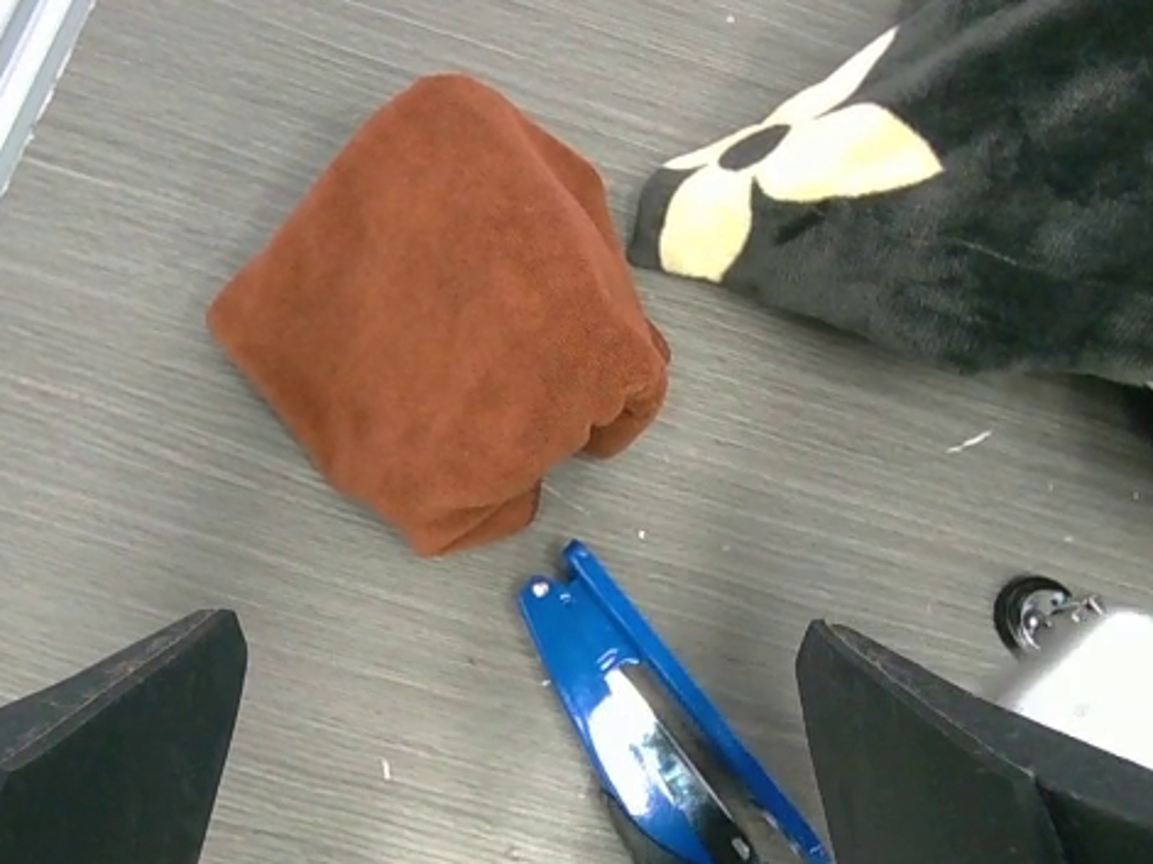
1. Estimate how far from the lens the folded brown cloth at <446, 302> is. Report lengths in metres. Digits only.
0.338
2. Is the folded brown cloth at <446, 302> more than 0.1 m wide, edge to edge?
Yes.
